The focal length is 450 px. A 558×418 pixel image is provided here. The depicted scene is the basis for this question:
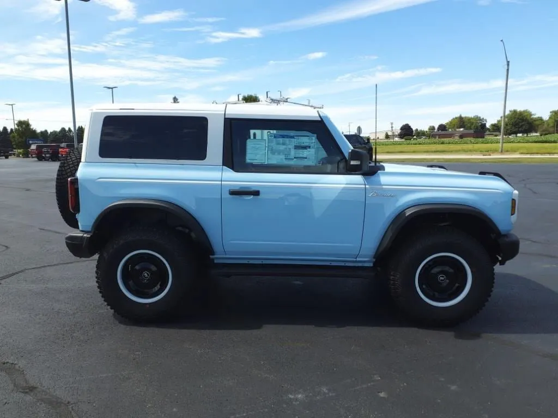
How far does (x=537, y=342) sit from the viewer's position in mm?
3736

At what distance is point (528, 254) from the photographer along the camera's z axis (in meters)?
6.52

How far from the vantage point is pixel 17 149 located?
57.3 m

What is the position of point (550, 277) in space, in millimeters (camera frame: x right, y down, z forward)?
(3279, 825, 5441)

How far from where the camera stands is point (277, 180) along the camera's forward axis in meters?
3.96

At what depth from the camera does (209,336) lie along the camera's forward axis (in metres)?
3.89

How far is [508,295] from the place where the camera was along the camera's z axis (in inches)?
191

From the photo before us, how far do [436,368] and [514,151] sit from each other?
4297 centimetres

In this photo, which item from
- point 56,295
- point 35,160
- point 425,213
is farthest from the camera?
point 35,160

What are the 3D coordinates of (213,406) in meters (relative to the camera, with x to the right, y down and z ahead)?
(-0.41, 1.24, 2.83)

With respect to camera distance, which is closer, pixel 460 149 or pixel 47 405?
pixel 47 405

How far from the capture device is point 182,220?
4.01 m

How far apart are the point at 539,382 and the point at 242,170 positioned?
9.15 ft

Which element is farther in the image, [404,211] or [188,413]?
[404,211]

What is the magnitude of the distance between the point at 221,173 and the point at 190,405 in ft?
6.38

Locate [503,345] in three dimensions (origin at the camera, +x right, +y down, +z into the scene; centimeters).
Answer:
(184, 112, 370)

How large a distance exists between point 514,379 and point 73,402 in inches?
117

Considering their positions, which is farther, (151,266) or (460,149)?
(460,149)

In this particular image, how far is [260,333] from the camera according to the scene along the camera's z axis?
3.94 metres

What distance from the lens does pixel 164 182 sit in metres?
3.98

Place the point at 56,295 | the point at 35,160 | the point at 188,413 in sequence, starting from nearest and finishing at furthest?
the point at 188,413 → the point at 56,295 → the point at 35,160

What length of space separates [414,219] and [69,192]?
3103 millimetres

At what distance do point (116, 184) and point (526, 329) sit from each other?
3853 millimetres
